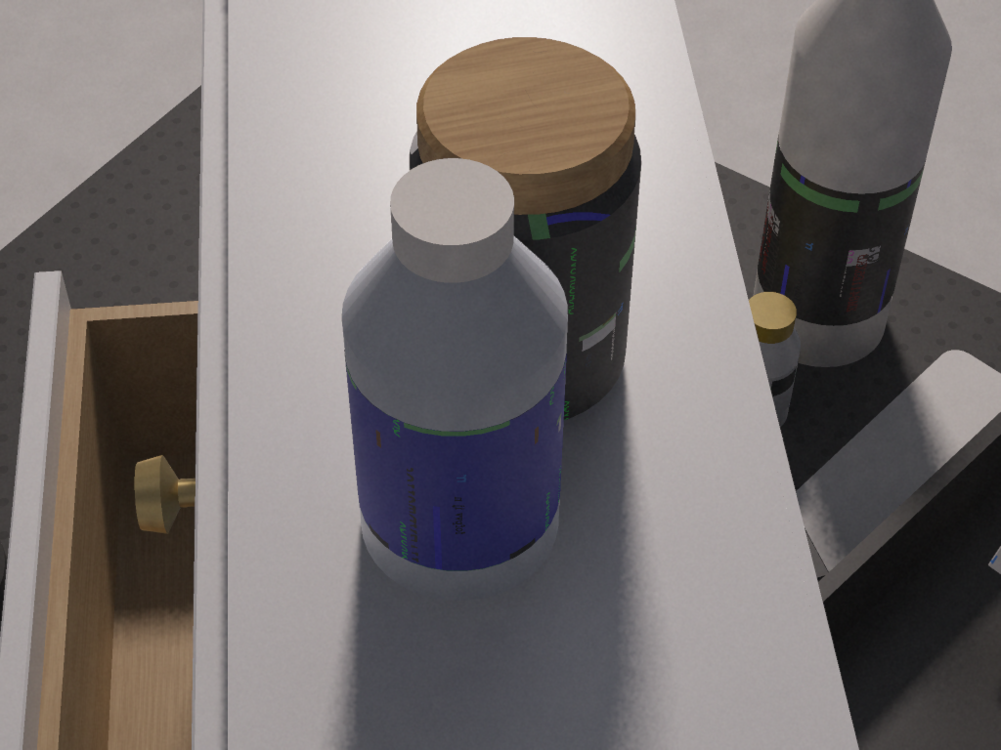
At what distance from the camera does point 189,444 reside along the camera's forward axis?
0.927 m

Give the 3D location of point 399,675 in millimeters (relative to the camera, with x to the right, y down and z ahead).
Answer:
(-28, 83, 511)

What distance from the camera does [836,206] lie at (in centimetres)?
108.2

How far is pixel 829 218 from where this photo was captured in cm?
109.0

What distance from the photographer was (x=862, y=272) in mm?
1124

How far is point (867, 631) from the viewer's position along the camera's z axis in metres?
1.053

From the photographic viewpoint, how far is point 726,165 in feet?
8.304

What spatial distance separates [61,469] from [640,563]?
1.139 ft

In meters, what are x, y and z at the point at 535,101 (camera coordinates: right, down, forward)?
(0.009, -0.075, 0.505)

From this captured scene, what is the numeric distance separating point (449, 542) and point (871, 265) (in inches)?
26.37

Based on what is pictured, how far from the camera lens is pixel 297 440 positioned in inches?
22.22

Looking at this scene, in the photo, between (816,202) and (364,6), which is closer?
(364,6)

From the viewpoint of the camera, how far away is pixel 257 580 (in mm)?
531

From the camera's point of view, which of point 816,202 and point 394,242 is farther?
point 816,202

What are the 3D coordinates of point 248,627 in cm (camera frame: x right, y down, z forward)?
(-7.1, 7.1, 52.1)

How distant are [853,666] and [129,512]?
414 mm

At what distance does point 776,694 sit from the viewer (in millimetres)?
508

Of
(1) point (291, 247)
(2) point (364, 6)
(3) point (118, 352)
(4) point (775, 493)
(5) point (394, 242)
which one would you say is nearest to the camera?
(5) point (394, 242)

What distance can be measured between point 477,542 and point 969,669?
60.8 centimetres

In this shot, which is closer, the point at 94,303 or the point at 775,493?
the point at 775,493

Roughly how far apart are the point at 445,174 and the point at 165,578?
479 mm

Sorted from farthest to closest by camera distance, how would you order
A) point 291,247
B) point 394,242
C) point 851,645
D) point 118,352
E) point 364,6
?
point 851,645 > point 118,352 > point 364,6 > point 291,247 > point 394,242

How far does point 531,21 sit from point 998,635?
1.739 ft
